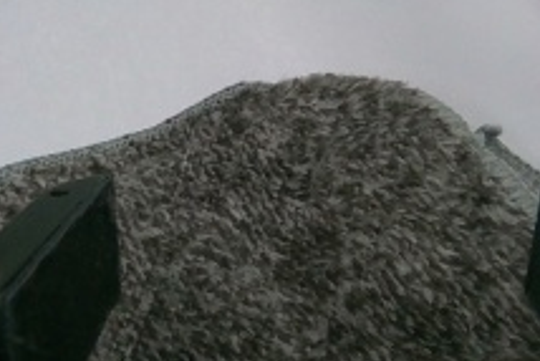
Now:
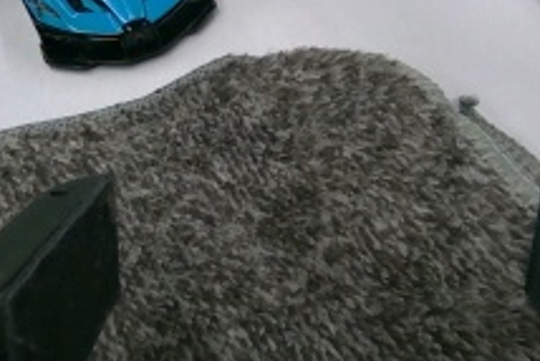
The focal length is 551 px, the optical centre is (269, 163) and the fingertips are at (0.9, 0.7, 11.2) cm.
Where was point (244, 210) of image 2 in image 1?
[260, 252]
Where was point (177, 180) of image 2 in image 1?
[190, 218]
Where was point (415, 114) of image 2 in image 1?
[438, 149]
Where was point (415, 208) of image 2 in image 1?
[439, 250]
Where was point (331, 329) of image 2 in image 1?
out of view
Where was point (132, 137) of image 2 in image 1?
[142, 171]
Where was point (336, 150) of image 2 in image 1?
[356, 187]
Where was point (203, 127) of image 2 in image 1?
[215, 161]
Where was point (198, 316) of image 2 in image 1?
out of view
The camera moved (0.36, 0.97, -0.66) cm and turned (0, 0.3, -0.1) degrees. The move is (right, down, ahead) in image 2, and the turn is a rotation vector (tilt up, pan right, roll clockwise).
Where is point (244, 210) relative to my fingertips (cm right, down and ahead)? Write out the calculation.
Match in image 1: (260, 252)
Lens distortion: small
With the camera's turn undone = (260, 252) rotated by (0, -0.3, 0.1) degrees = (257, 252)
Parallax in y = 252 − 210 = 42 px
Pixels from centre = 252 − 163 = 89 px
Depth = (focal length × move down − pixels from centre × move ahead) / parallax = (551 × 0.97 − 89 × (-0.66)) / 42 = (534.47 − (-58.74)) / 42 = 593.21 / 42 = 14.1 cm
Right of the camera = (x − centre x) × depth / focal length = (244 − 269) × 14.1 / 551 = -0.6 cm
Down from the camera = (y − centre y) × depth / focal length = (210 − 163) × 14.1 / 551 = 1.2 cm
Offset = (right, down, depth) − fingertips = (-0.6, 1.2, 14.1) − (0.9, 0.7, 11.2) = (-1.5, 0.5, 2.9) cm
Between the fingers? no
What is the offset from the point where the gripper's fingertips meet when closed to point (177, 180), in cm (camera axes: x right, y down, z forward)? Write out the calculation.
Match in image 1: (190, 218)
Lens distortion: small
With the camera's turn undone = (190, 218) rotated by (0, -0.3, 0.1) degrees = (187, 218)
Parallax in y = 218 − 180 = 38 px
Pixels from centre = 218 − 163 = 55 px
Depth = (focal length × move down − pixels from centre × move ahead) / parallax = (551 × 0.97 − 55 × (-0.66)) / 38 = (534.47 − (-36.3)) / 38 = 570.77 / 38 = 15.0 cm
Right of the camera = (x − centre x) × depth / focal length = (177 − 269) × 15.0 / 551 = -2.5 cm
Down from the camera = (y − centre y) × depth / focal length = (180 − 163) × 15.0 / 551 = 0.5 cm
Offset = (right, down, depth) − fingertips = (-2.5, 0.5, 15.0) − (0.9, 0.7, 11.2) = (-3.4, -0.2, 3.8) cm
Between the fingers? no
